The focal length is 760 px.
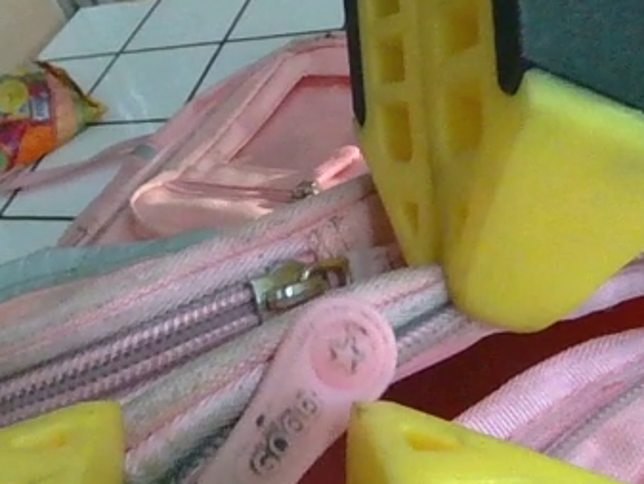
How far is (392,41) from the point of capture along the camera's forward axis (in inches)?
5.02

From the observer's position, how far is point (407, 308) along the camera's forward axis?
0.374 ft

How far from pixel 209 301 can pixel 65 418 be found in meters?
0.04

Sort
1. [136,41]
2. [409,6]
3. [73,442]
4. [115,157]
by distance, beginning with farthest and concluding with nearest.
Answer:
[136,41] > [115,157] > [409,6] > [73,442]

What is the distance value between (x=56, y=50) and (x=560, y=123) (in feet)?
2.11

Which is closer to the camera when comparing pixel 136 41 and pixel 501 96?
pixel 501 96

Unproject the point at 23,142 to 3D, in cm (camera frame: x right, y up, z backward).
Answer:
(-21.2, 7.0, -51.2)

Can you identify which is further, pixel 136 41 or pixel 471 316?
pixel 136 41

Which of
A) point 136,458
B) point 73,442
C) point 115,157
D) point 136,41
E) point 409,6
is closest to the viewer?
point 73,442

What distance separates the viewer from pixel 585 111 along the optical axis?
0.317ft

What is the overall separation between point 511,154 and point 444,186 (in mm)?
16

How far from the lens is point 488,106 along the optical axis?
0.337 ft

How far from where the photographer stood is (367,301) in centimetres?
10.9

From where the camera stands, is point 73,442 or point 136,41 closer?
point 73,442

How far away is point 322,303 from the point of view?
0.11 m

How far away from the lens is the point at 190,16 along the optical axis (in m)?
0.64

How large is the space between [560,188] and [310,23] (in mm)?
496

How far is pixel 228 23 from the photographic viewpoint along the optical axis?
0.61 meters

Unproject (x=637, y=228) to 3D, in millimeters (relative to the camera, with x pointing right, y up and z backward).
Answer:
(43, 2, -109)

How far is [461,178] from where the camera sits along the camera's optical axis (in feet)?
0.36

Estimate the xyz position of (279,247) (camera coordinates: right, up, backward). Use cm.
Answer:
(-0.7, -0.1, -12.6)

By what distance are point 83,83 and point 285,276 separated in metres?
0.53

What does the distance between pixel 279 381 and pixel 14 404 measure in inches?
1.56
